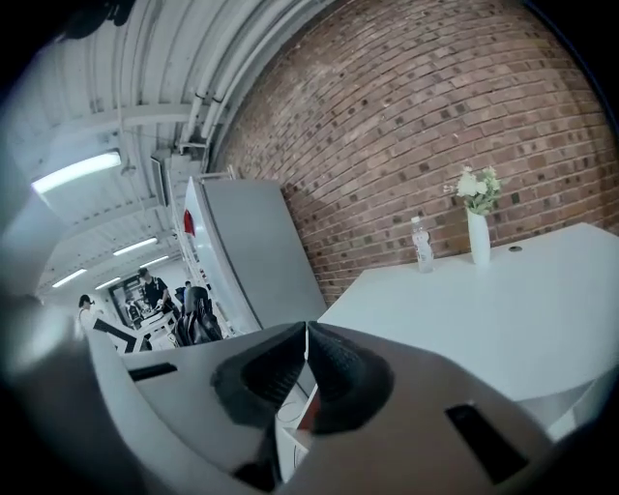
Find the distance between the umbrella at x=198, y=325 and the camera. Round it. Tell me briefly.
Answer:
The umbrella at x=198, y=325 sits about 0.16 meters away.
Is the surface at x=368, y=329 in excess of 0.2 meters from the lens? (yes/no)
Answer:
Yes.
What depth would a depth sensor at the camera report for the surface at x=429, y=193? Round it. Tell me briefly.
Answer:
Roughly 0.49 meters.
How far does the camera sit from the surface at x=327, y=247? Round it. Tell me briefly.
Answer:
The depth is 0.93 meters.
